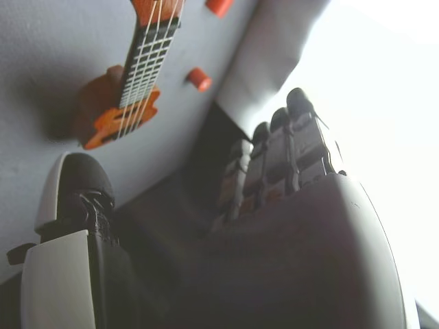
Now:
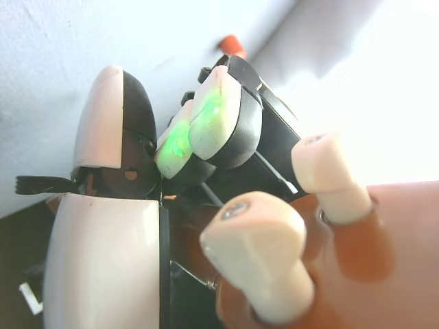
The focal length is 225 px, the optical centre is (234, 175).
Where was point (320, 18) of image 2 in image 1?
[266, 40]
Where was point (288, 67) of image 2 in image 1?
[252, 85]
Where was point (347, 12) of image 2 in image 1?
[285, 31]
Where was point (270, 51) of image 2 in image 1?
[234, 75]
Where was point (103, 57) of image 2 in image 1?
hidden
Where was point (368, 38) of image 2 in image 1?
[307, 47]
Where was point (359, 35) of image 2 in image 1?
[299, 46]
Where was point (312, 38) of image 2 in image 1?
[264, 57]
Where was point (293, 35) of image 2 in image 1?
[249, 59]
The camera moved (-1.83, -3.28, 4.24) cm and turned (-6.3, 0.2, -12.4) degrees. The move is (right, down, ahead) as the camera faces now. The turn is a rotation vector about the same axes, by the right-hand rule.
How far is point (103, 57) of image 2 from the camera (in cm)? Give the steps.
Match in image 1: hidden, so can't triangulate
Depth ≈ 25.2 cm
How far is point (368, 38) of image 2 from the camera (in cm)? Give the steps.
Match in image 1: (307, 47)
Lens distortion: small
With the camera's turn undone = (307, 47) rotated by (6.3, -0.2, 12.4) degrees = (341, 33)
Parallax in x = 341 - 368 = -27 px
Pixels from centre = 341 - 234 = 107 px
Depth = (focal length * move right - pixels from centre * move ahead) / parallax = (225 * (-1.83) - 107 * 4.24) / (-27) = (-411.75 - 453.68) / (-27) = -865.43 / (-27) = 32.1 cm
